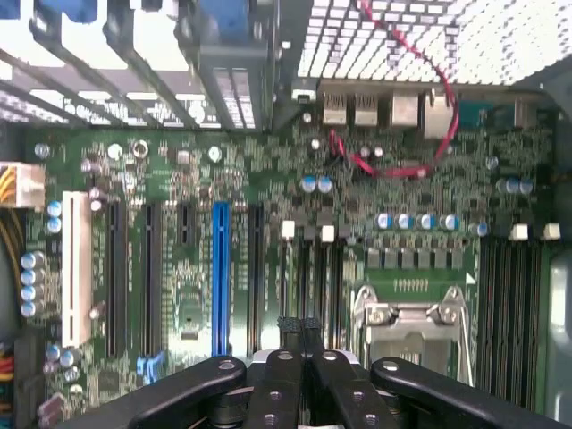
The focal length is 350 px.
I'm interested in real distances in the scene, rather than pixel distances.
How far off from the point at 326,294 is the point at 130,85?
151mm

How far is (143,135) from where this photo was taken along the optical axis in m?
0.207

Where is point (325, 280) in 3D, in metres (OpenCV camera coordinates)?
(0.024, 0.037, 0.213)

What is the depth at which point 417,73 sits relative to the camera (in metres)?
0.167

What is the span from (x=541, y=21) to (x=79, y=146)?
8.91 inches

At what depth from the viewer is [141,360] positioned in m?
0.199

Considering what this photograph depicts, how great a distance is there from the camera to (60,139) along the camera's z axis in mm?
204

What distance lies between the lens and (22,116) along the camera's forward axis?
0.181 m

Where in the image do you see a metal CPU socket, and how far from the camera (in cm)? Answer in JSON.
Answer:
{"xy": [413, 326], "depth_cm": 21.1}

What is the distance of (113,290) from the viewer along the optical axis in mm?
204

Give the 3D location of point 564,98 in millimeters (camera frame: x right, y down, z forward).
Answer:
(135, -58, 168)

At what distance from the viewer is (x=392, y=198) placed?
216 millimetres

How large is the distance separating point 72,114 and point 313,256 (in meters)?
0.150

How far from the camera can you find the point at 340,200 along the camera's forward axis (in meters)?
0.214

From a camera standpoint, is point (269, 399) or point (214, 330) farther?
point (214, 330)

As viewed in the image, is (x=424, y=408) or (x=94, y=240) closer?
(x=424, y=408)

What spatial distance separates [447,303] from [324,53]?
0.535 ft

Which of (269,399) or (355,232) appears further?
(355,232)
